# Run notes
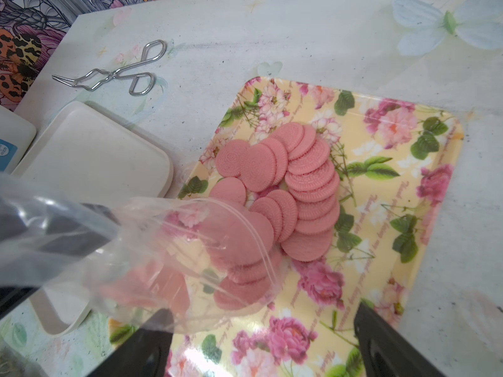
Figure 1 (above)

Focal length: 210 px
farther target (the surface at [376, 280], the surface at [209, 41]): surface at [209, 41]
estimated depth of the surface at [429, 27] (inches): 8.4
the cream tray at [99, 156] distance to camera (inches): 13.0
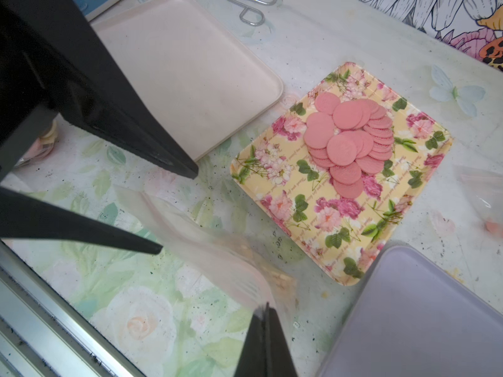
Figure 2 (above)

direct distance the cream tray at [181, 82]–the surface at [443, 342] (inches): 19.1
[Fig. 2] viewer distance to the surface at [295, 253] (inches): 10.3
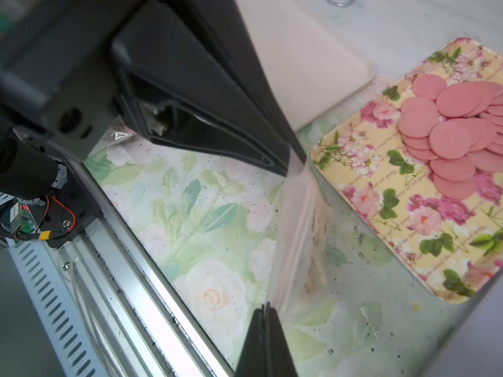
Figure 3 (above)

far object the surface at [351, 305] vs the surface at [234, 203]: surface at [234, 203]
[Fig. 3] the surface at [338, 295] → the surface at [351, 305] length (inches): 0.6
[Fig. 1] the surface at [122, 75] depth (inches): 15.3
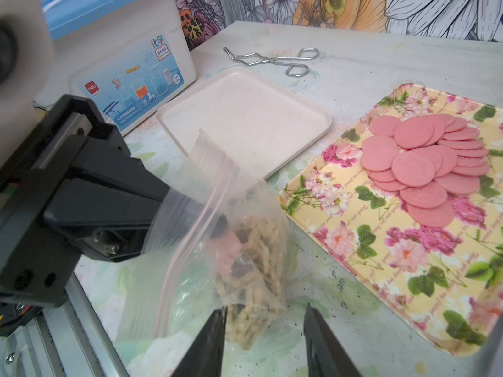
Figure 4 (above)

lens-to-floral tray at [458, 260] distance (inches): 7.4
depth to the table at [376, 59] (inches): 16.6
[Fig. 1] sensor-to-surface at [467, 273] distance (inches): 5.3
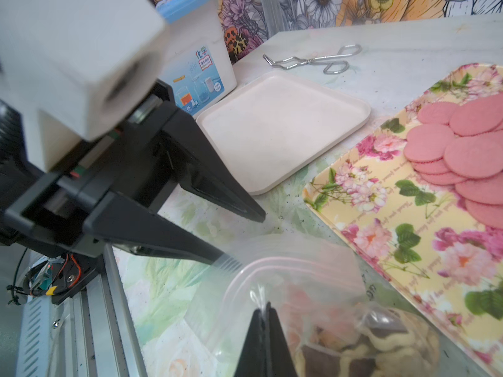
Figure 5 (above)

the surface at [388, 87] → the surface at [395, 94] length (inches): 1.0
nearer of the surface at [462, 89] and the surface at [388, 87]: surface at [462, 89]
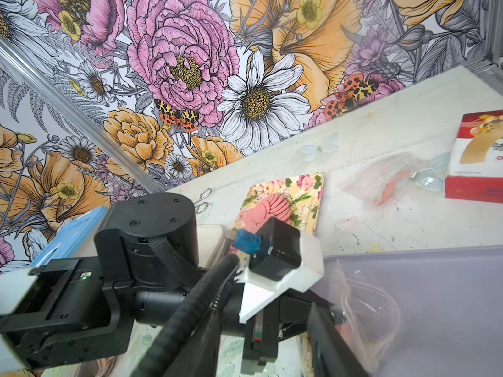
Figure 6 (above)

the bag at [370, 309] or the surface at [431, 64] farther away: surface at [431, 64]
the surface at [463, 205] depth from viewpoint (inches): 11.0
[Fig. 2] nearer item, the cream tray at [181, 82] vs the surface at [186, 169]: surface at [186, 169]
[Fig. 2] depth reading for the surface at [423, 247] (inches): 10.5
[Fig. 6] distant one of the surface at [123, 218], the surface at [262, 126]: surface at [262, 126]
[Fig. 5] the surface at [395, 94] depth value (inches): 12.3
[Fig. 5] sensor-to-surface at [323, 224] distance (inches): 8.8
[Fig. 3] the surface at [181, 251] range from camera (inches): 10.3
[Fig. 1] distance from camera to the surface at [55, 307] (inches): 10.1
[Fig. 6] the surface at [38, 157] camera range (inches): 29.4
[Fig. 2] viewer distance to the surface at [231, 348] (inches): 8.8
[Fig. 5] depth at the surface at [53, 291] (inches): 11.6
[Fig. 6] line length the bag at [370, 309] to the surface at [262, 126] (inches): 23.5
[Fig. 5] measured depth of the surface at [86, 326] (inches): 10.0
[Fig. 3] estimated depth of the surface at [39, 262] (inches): 11.3
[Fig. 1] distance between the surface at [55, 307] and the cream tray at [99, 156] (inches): 7.4
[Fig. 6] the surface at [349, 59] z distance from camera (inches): 21.8
